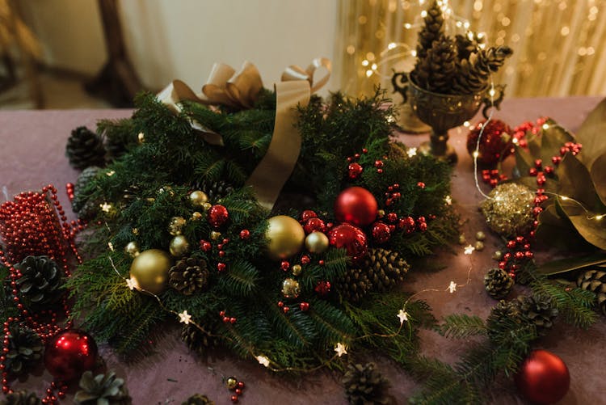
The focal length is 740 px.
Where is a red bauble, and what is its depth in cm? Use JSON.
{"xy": [70, 354], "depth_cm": 89.3}
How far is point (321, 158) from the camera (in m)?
1.080
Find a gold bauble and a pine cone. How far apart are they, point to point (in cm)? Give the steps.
Gold bauble: pixel (151, 270), depth ≈ 95.2 cm
Pine cone: pixel (479, 69), depth ≈ 109.7 cm
Offset across the image ≈ 53.5 cm
Depth offset = 109.7 - 95.2 = 14.5 cm
Distance = sqrt(offset across the image^2 + depth offset^2) = sqrt(53.5^2 + 14.5^2) = 55.4 cm
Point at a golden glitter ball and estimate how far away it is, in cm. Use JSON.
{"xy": [509, 209], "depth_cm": 106.6}
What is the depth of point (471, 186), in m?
1.198
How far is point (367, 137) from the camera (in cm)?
109.8
